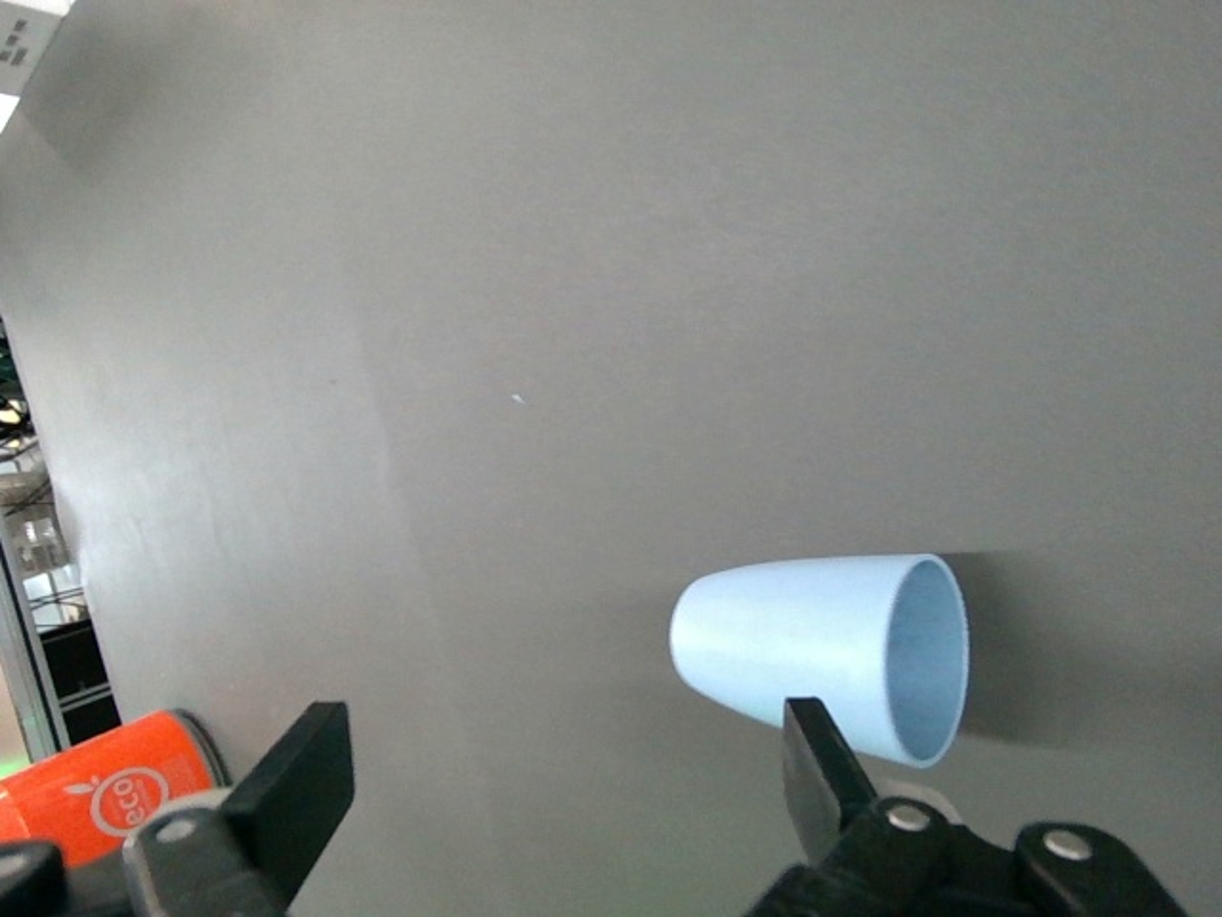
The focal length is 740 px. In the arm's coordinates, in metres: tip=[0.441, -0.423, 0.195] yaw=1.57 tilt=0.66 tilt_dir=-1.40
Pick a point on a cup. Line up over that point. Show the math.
Cup: pixel (863, 635)
Going straight down, the gripper lands at: (847, 552)
Gap right in the image ≈ 0.021 m
Gap up in the image ≈ -0.016 m
Image right, in the arm's axes = (cos(yaw), sin(yaw)) = (cos(1.57), sin(1.57)) = (0.001, 1.000)
Image up, in the arm's axes = (-sin(yaw), cos(yaw)) = (-1.000, 0.001)
Move = gap right × image right + gap up × image up = 0.021 × (0.001, 1.000) + (-0.016) × (-1.000, 0.001) = (0.016, 0.021) m
New position = tip + move = (0.441, -0.423) + (0.016, 0.021) = (0.457, -0.402) m
Length of the move = √(0.016² + 0.021²) = 0.026 m
Lined up to begin with (within 0.02 m)? 0.026 ≥ 0.02, so no
